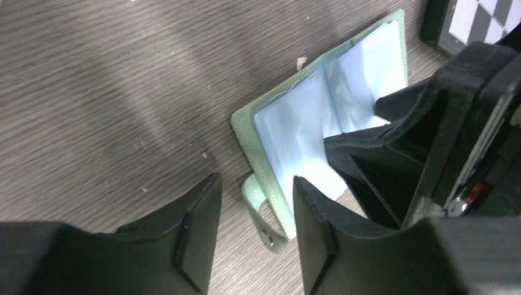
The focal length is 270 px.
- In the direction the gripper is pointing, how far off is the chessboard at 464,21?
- Close to 146 mm.
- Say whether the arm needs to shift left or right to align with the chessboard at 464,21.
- Right, I think.
